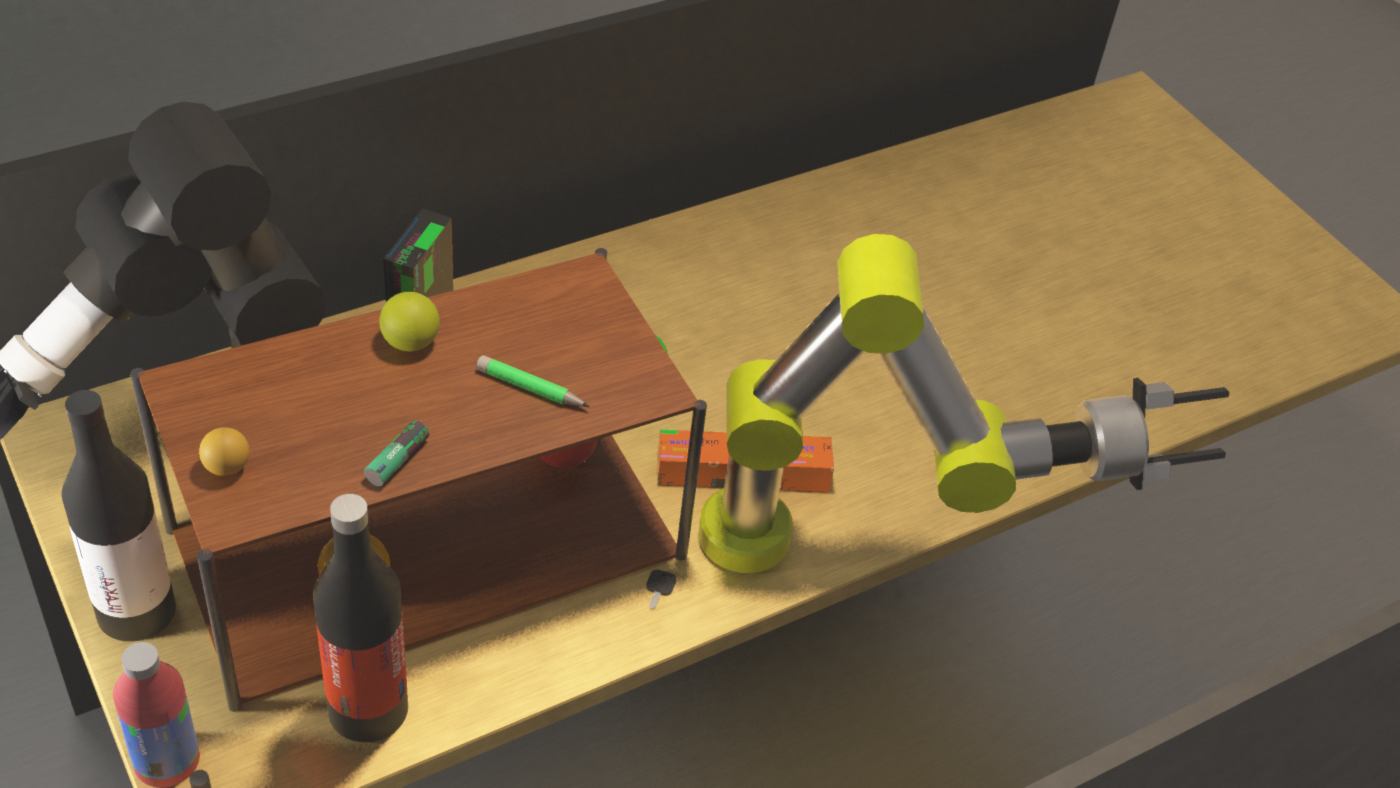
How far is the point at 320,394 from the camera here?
5.237 feet

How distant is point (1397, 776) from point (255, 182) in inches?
59.30

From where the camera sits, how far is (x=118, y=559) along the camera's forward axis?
157.5cm

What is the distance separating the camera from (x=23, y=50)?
3.430m

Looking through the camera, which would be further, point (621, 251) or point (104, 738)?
point (104, 738)

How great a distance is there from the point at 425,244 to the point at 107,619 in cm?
50.6

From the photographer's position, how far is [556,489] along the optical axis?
1838 mm

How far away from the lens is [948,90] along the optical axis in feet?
7.997

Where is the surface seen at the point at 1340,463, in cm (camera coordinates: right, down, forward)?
(110.7, 12.0, 295.4)

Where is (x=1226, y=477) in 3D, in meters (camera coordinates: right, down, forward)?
(0.896, 0.142, 2.908)

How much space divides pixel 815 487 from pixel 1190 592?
110.2 centimetres

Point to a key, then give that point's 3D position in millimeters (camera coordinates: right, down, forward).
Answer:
(660, 585), at (-41, 198, 1764)

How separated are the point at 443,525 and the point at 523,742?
737mm

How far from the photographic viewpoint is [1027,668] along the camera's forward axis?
2598 mm

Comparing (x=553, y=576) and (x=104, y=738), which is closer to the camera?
(x=553, y=576)

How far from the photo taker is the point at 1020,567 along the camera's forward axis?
8.967 ft

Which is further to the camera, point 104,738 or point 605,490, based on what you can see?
point 104,738

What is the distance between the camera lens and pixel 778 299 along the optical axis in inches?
81.99
